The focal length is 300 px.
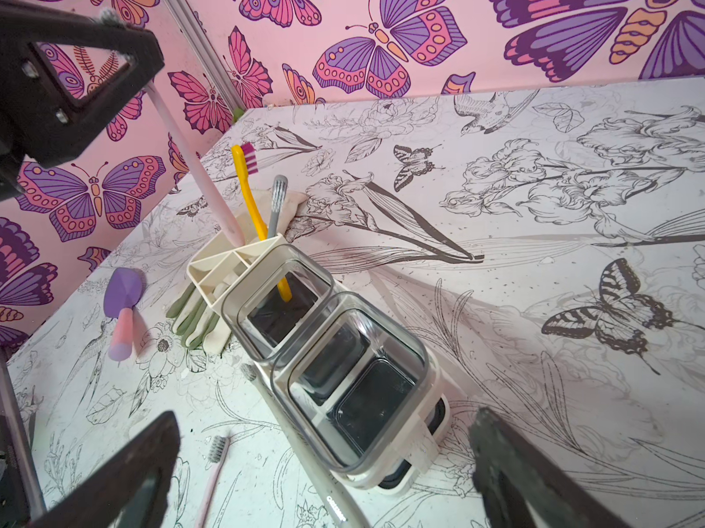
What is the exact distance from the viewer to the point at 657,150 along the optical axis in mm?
320

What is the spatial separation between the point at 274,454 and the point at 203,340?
0.152 metres

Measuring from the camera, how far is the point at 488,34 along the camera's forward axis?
0.442m

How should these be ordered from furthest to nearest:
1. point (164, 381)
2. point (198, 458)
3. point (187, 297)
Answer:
point (187, 297)
point (164, 381)
point (198, 458)

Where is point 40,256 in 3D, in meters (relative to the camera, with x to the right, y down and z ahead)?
(-0.620, -0.014, 0.532)

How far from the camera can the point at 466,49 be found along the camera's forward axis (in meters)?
0.465

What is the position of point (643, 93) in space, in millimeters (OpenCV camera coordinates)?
(327, -181, 368)

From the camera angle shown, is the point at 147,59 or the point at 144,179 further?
the point at 144,179

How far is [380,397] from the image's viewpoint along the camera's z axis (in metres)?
0.250

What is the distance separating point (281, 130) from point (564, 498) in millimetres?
660

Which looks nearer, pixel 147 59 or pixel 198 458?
pixel 147 59

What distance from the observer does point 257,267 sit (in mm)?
235

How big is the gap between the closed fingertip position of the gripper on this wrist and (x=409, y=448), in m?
0.092

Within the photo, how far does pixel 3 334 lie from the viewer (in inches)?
20.22

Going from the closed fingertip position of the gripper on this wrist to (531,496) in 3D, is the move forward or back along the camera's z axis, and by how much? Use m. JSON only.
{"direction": "back", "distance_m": 0.020}

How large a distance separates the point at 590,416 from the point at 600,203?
0.618 ft

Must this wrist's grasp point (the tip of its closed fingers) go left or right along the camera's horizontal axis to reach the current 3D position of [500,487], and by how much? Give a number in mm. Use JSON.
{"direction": "right", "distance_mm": 50}

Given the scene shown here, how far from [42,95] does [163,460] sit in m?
0.169

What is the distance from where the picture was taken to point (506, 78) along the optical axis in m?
0.472

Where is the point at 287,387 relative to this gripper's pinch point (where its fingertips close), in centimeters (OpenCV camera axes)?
(-3.3, 2.4, 9.1)

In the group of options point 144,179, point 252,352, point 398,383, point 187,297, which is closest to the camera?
point 252,352

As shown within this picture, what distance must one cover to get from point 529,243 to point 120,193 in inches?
30.52

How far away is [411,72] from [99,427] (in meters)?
0.672

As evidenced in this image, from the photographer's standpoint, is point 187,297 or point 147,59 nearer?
point 147,59

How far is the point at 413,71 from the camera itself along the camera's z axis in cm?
52.5

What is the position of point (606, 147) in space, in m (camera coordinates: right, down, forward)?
(0.267, -0.116, 0.342)

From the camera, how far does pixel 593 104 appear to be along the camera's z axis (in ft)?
1.255
